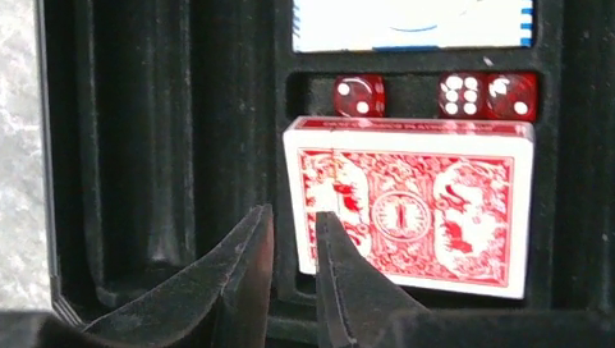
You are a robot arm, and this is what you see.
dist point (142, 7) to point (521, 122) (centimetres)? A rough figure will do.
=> 18 centimetres.
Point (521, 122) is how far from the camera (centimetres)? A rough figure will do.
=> 20 centimetres.
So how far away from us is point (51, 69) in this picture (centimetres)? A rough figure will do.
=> 24 centimetres.
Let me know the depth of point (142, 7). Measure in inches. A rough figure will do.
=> 10 inches.
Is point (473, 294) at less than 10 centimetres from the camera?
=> No.
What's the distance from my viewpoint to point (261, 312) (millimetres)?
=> 123 millimetres.
